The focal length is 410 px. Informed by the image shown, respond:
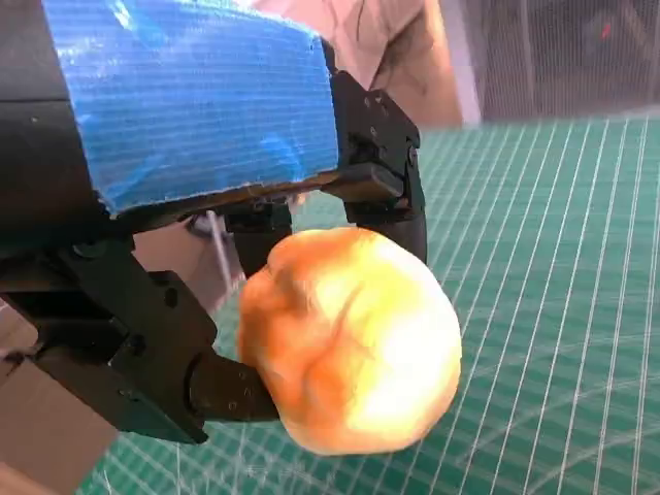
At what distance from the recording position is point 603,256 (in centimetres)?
18.7

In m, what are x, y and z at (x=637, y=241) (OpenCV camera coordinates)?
(0.144, -0.004, 0.186)

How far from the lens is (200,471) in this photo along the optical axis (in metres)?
0.186

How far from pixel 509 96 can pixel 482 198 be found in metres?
1.183

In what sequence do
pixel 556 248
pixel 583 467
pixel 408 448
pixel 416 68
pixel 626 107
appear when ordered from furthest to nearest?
pixel 416 68
pixel 626 107
pixel 556 248
pixel 408 448
pixel 583 467

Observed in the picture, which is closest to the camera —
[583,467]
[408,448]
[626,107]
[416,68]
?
[583,467]

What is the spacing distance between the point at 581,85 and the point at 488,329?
1.259 meters

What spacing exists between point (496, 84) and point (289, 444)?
1.324 meters

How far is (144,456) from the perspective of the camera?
0.204 metres

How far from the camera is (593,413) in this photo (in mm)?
145

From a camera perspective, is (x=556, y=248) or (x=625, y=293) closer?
(x=625, y=293)

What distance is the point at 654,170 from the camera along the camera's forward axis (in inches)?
8.33

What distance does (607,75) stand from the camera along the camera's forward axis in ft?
3.588

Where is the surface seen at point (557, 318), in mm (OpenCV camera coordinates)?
(100, 30, 175)

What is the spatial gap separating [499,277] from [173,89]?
18.4 centimetres

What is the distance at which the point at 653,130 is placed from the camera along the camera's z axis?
0.232 meters

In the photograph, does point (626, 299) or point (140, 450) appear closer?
point (626, 299)

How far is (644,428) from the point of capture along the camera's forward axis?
136 millimetres

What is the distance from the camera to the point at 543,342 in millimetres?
169

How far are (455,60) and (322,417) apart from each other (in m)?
1.284

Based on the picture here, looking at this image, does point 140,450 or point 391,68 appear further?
point 391,68

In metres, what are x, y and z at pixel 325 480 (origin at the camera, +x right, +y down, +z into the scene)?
(-0.001, 0.093, 0.163)

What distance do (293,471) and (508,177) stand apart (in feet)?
0.670
